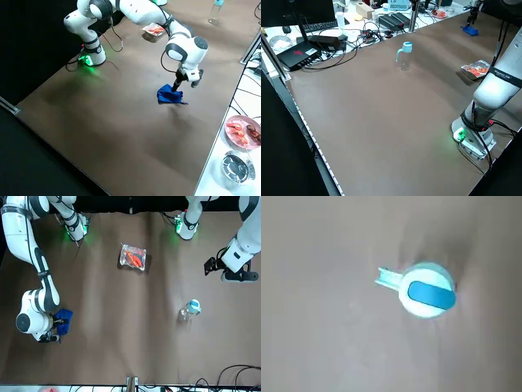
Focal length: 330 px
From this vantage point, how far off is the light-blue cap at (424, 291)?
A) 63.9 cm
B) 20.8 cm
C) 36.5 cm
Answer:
C
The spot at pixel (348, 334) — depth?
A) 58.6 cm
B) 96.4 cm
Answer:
A
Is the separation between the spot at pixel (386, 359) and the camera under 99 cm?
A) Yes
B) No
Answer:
A
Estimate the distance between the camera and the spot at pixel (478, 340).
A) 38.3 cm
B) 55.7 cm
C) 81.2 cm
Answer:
B
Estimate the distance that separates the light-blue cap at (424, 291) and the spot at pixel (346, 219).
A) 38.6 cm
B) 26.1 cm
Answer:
B
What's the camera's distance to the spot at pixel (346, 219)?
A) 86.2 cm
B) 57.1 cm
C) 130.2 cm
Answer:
B
